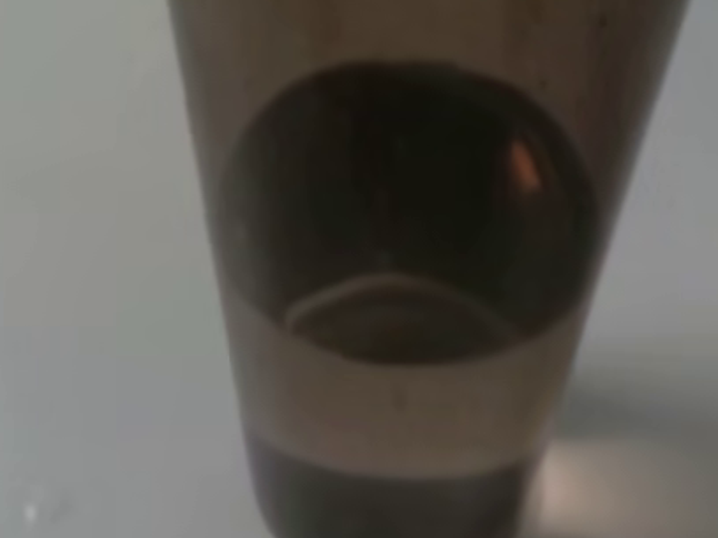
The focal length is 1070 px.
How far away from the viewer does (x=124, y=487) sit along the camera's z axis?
0.817 feet

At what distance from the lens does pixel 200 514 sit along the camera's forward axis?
24.5 centimetres

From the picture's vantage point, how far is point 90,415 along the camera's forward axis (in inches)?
10.29

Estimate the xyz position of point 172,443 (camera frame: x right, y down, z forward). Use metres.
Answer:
(-0.045, 0.042, 0.257)

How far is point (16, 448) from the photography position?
255mm

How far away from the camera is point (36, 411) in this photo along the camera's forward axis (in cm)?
26.2

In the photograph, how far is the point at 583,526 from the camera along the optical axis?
246mm

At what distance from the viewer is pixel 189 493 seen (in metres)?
0.249

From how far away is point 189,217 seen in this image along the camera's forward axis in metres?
0.304

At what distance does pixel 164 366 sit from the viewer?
0.890 feet
